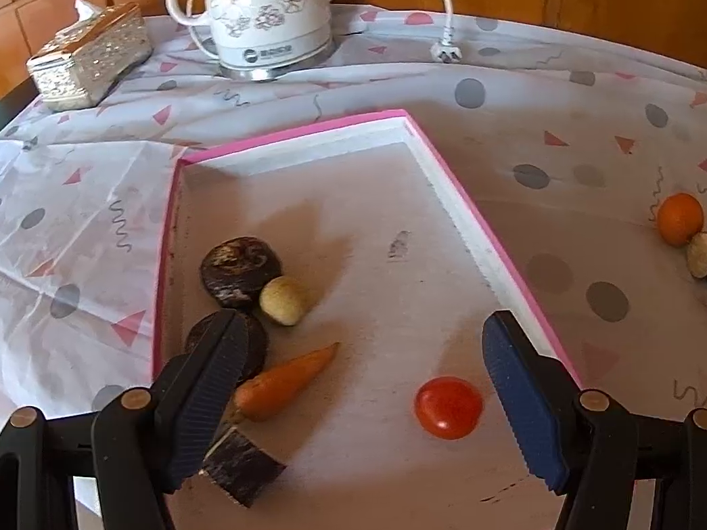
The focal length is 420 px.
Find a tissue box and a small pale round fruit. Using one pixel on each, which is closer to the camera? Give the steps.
Tissue box: pixel (90, 56), depth ≈ 44.5 cm
Small pale round fruit: pixel (284, 300), depth ≈ 20.7 cm
Depths: 20.7 < 44.5
Answer: small pale round fruit
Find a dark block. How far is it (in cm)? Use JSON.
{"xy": [243, 466], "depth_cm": 13.4}
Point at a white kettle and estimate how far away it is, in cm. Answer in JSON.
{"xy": [269, 1], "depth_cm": 39.8}
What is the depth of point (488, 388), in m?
0.18
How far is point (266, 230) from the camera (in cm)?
27.3
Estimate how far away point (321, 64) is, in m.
0.47
